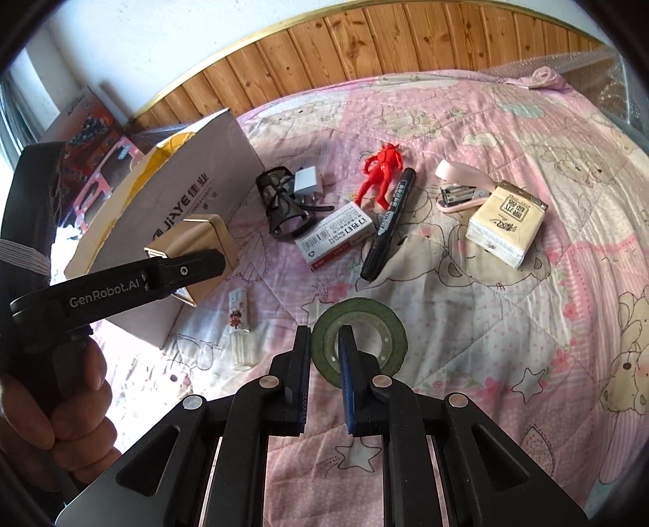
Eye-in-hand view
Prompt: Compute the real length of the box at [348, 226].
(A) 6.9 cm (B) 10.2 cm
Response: A

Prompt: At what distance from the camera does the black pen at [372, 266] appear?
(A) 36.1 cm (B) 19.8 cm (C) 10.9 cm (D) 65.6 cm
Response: B

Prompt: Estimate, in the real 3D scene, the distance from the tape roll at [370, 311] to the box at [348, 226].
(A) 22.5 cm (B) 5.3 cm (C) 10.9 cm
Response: C

